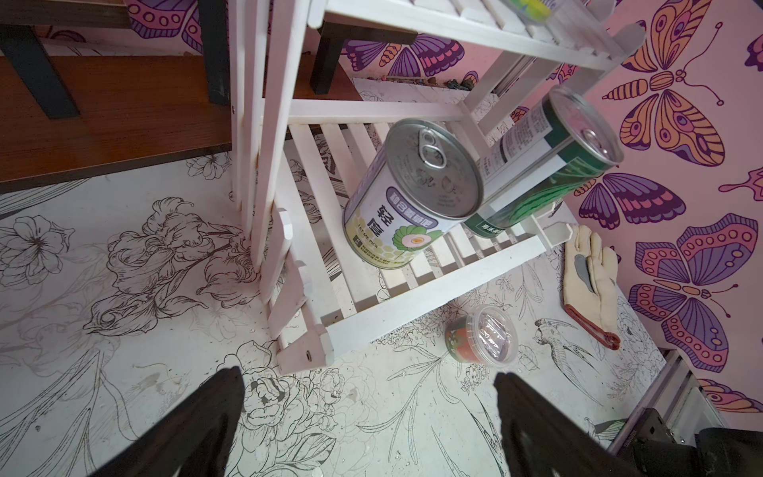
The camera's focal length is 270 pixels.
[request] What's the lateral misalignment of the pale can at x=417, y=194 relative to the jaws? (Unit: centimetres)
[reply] right 2.8
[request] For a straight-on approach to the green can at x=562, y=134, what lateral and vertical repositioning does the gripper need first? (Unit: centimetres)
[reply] right 13.9; up 6.1
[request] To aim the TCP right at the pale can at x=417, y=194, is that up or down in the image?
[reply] up
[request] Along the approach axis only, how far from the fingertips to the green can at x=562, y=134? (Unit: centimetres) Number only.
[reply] 13.9
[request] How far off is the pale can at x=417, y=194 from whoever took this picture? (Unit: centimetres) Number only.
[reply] 15.7
